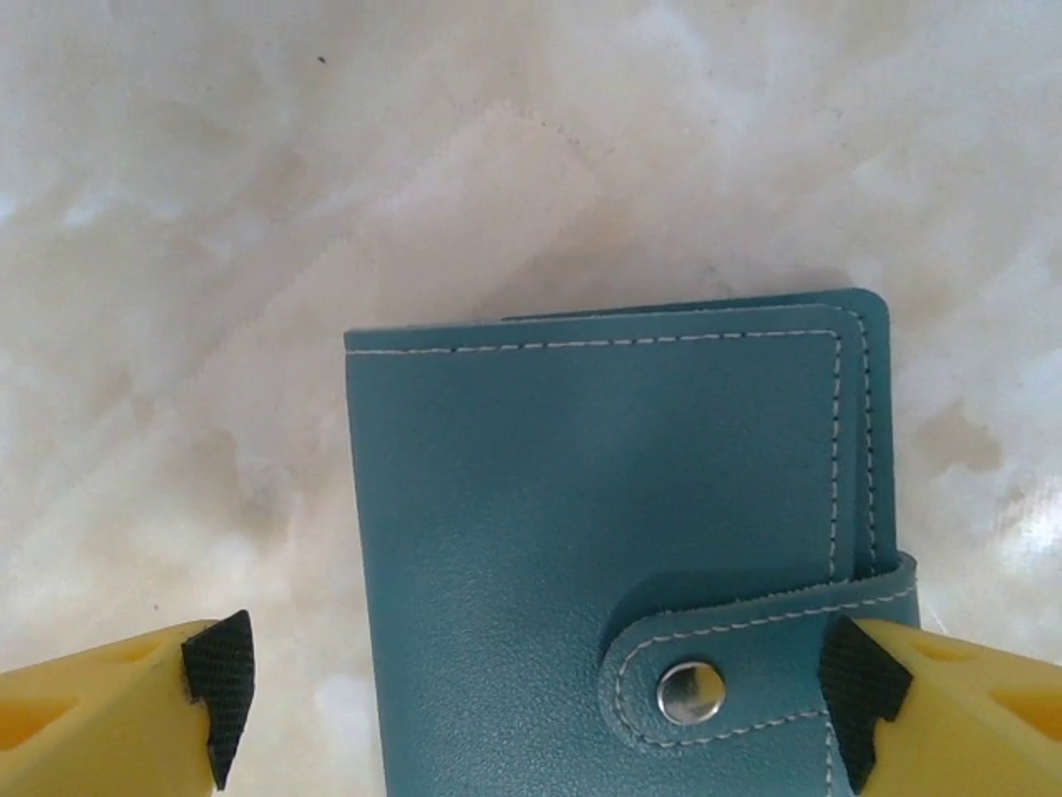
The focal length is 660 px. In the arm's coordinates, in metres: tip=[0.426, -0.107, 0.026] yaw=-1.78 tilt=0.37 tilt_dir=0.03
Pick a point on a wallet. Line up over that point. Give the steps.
Wallet: pixel (624, 510)
Spot straight below the gripper: (535, 652)
Offset right in the image ~ 0.012 m
Offset up in the image ~ 0.021 m
Image right, in the arm's axes = (cos(yaw), sin(yaw)) = (cos(-1.78), sin(-1.78)) = (-0.208, -0.978)
Image up, in the arm's axes = (-sin(yaw), cos(yaw)) = (0.978, -0.208)
Move = offset right * image right + offset up * image up = 0.012 * (-0.208, -0.978) + 0.021 * (0.978, -0.208) = (0.018, -0.016) m
Goal = tip + move = (0.426, -0.107) + (0.018, -0.016) = (0.444, -0.123) m
Distance to move = sqrt(0.018**2 + (-0.016)**2) = 0.024 m
Lined up before the move (within 0.02 m)? 0.024 >= 0.02, so no
